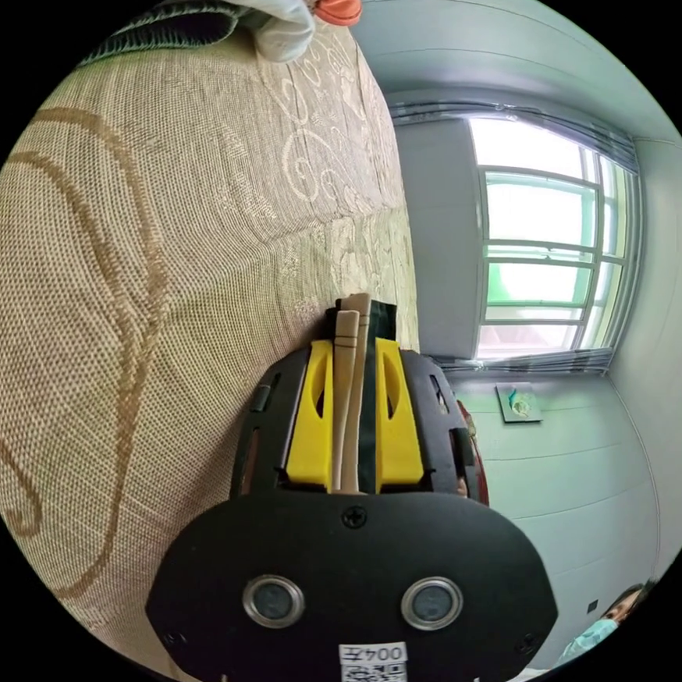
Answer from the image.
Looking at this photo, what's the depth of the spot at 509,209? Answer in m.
1.636
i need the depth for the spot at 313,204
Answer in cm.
18.6
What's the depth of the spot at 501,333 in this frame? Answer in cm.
236.8
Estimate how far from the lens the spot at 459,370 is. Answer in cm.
248.8
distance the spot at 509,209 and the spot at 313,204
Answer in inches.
102.9
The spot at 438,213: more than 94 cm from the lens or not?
Yes.
